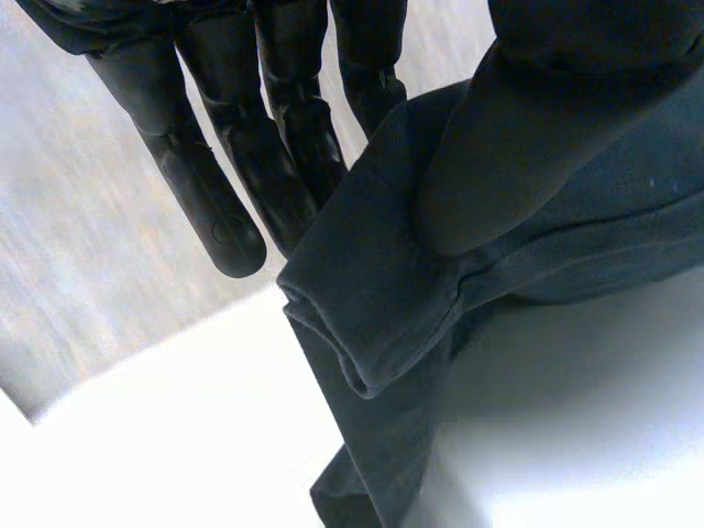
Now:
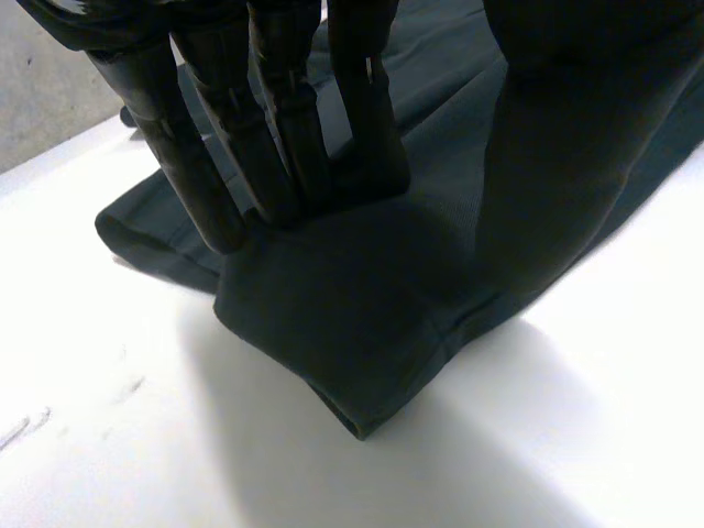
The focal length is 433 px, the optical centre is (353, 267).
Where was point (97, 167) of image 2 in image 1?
[282, 353]
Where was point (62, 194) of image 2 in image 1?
[248, 383]
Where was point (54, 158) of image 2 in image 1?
[240, 326]
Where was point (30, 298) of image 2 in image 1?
out of view
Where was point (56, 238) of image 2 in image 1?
[243, 454]
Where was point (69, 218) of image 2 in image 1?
[256, 425]
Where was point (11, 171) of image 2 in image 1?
[203, 332]
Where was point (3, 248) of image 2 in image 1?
[192, 449]
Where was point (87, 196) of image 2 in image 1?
[274, 396]
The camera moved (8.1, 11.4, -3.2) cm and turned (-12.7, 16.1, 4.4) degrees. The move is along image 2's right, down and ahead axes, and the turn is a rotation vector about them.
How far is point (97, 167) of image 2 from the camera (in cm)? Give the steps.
Same point in image 1: (282, 353)
Lens distortion: small
Without the rotation = (282, 353) rotated by (12.7, -16.1, -4.4) degrees = (154, 269)
Parallax in y = 269 - 167 = 102 px
Pixels from centre = 269 - 267 = 2 px
Depth = (focal length * move down - pixels from centre * move ahead) / parallax = (433 * 11.4 - 2 * (-3.2)) / 102 = (4936.2 - (-6.4)) / 102 = 4942.6 / 102 = 48.5 cm
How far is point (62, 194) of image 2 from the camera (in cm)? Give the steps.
Same point in image 1: (248, 383)
Lens distortion: small
Without the rotation = (248, 383) rotated by (12.7, -16.1, -4.4) degrees = (119, 304)
Parallax in y = 304 - 194 = 110 px
Pixels from centre = 304 - 267 = 37 px
Depth = (focal length * move down - pixels from centre * move ahead) / parallax = (433 * 11.4 - 37 * (-3.2)) / 110 = (4936.2 - (-118.4)) / 110 = 5054.6 / 110 = 46.0 cm
